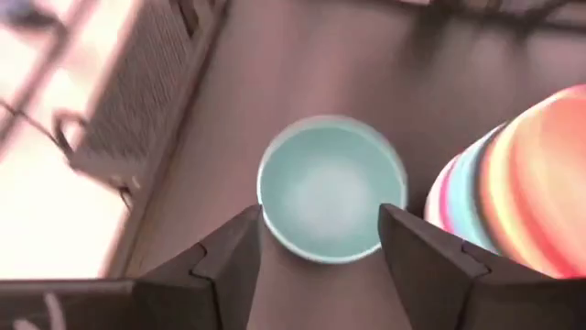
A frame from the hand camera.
Is the teal bowl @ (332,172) leftwards compared to the claw? Reply YES or NO.
NO
How far is the teal bowl in front of your fingers, counting only the direction they point, in inches? A rough figure will do.
I'd say 8 in.
